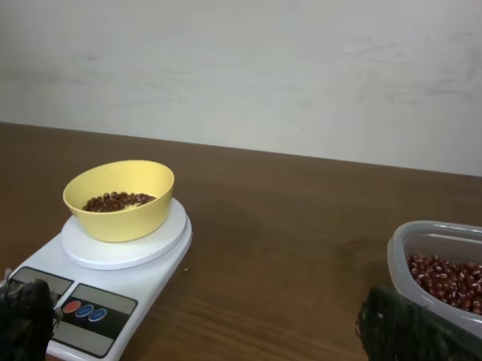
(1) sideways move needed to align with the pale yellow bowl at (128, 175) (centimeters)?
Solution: Lining my fingers up with the pale yellow bowl at (128, 175) takes a sideways move of 10.6 cm to the left.
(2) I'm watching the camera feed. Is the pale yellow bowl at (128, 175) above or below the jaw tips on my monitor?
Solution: In the picture, the pale yellow bowl at (128, 175) is above the jaw tips.
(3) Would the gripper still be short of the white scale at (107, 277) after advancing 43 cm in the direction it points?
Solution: No.
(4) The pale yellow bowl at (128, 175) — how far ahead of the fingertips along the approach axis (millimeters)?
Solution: Measured along the approach axis, the fingertips are short of the pale yellow bowl at (128, 175) by 300 mm.
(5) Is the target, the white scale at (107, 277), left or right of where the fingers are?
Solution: To bring the tool in line with the white scale at (107, 277), nudge it left.
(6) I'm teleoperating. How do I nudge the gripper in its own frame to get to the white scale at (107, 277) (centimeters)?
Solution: The hand-frame displacement from the fingertips to the white scale at (107, 277) is 10.2 cm to the left, 14.8 cm down and 17.8 cm forward.
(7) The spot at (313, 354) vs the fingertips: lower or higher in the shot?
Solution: In the shot, the spot at (313, 354) appears lower than the fingertips.
